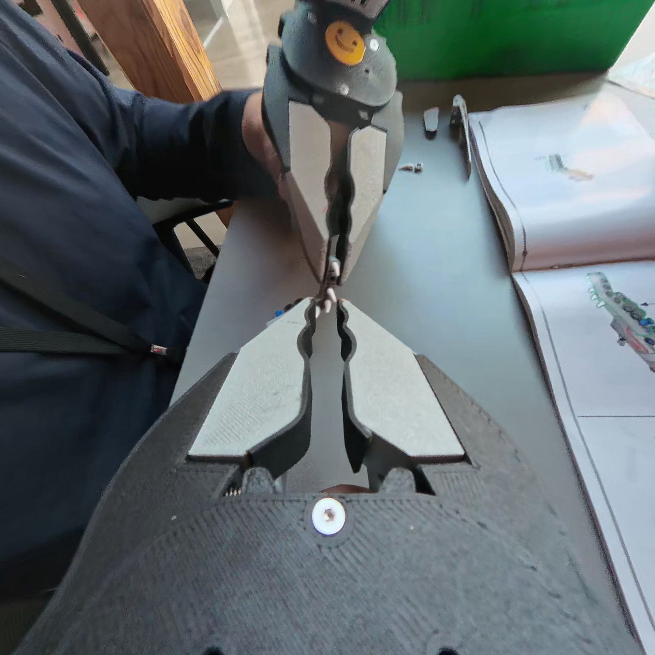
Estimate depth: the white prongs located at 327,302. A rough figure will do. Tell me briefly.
Approximately 168 mm.
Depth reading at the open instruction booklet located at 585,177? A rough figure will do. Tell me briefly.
204 mm from the camera.
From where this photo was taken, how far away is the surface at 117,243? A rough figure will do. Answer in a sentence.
Its depth is about 245 mm.
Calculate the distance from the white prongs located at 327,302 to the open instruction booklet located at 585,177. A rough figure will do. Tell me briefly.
Looks like 217 mm.
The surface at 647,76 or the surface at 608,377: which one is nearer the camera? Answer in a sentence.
It's the surface at 608,377.
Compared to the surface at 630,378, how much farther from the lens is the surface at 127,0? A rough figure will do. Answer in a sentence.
The surface at 127,0 is 471 mm farther back.
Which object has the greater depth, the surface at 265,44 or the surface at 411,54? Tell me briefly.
The surface at 265,44, by depth.
